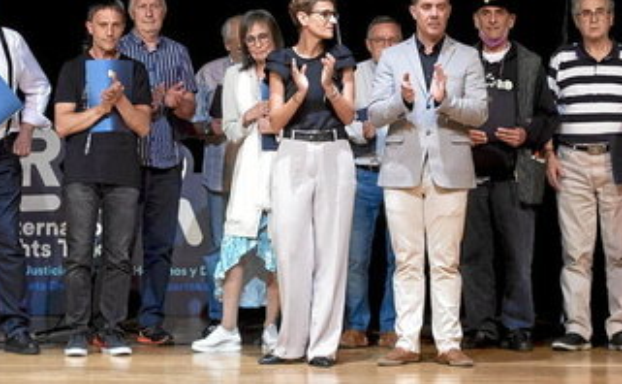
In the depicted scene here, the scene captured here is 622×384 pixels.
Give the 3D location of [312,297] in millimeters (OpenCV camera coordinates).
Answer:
(7, 452, 6619)

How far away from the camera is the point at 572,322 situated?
7207mm

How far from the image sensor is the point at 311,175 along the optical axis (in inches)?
253

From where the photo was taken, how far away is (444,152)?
253 inches

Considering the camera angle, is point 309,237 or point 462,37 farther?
point 462,37

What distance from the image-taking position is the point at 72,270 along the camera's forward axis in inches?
269

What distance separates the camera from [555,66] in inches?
285

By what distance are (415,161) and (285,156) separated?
54 cm

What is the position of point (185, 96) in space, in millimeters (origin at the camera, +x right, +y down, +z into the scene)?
(-589, -448, 7140)

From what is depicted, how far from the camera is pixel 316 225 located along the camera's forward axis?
21.2 feet

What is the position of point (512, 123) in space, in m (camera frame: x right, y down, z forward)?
(0.93, -0.32, 7.09)

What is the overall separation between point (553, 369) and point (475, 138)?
1.11m

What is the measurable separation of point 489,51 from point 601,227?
97 centimetres

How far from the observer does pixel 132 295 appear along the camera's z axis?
8455 mm

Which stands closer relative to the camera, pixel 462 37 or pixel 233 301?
pixel 233 301

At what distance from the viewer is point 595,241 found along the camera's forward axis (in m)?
7.72

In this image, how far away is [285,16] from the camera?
909cm

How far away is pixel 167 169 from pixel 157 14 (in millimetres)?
744

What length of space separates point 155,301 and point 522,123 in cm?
193

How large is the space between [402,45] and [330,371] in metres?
1.40
